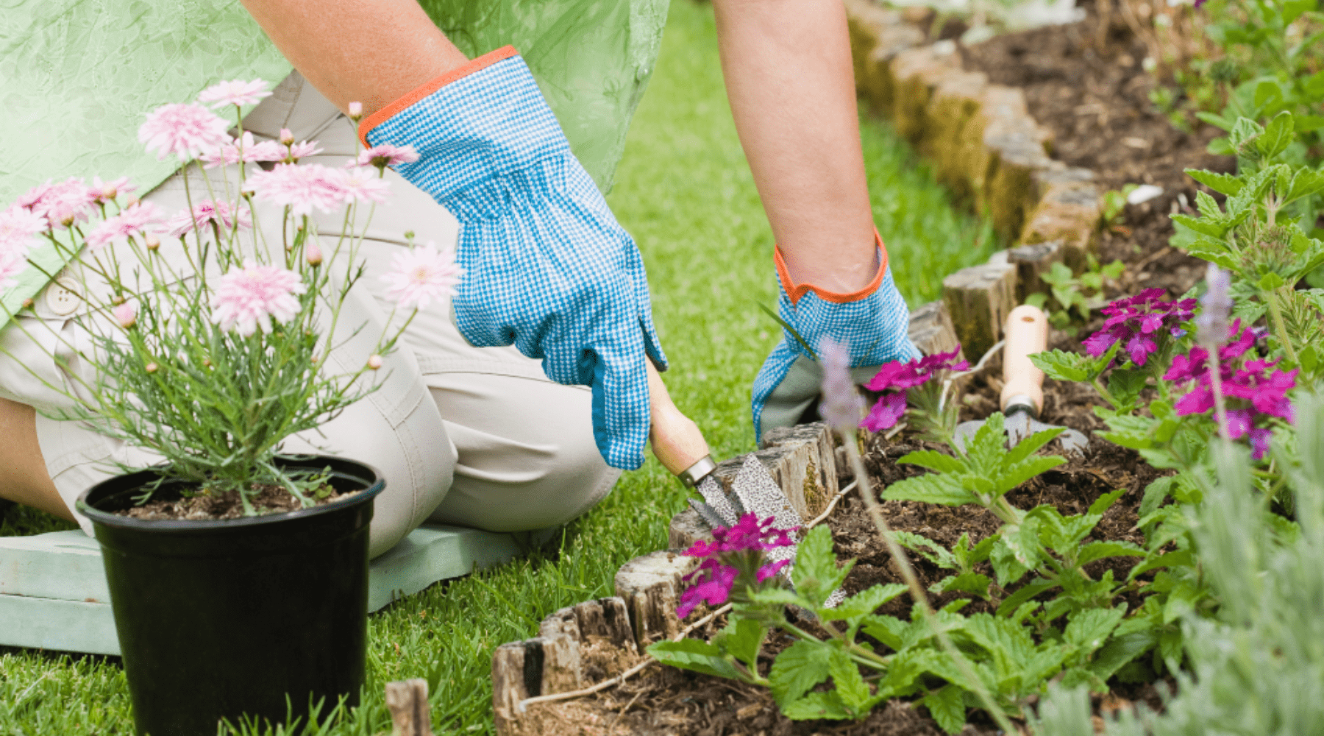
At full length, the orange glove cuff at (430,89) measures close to 9.5 centimetres.
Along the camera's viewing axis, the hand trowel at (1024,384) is 116.2 centimetres out.
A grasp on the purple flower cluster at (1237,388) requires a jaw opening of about 5.9 centimetres.
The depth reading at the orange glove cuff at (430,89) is 90.5 centimetres.
